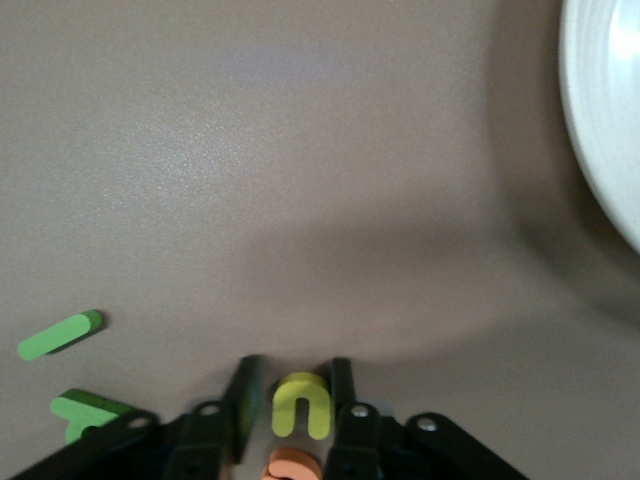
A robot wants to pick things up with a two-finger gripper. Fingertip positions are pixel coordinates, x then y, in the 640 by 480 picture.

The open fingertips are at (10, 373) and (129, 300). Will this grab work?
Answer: Yes

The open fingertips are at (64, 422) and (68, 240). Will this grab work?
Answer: No

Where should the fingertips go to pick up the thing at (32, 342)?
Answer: [[46, 298], [86, 368]]

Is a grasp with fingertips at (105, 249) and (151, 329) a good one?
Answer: No

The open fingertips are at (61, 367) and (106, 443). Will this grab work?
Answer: Yes

